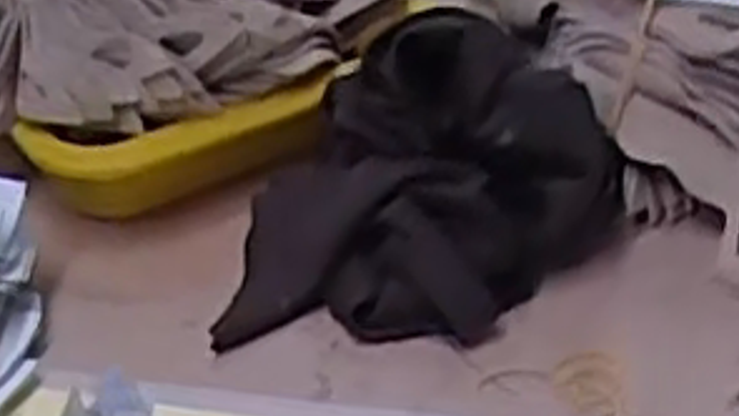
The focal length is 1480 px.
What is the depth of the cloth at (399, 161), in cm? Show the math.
Endpoints: (253, 197), (621, 197)
Actual span ≈ 14.3 cm
Apparent span = 621 - 253 = 368 px
Distance = focal length * actual span / apparent span = 1480 * 14.3 / 368 = 57.5 cm
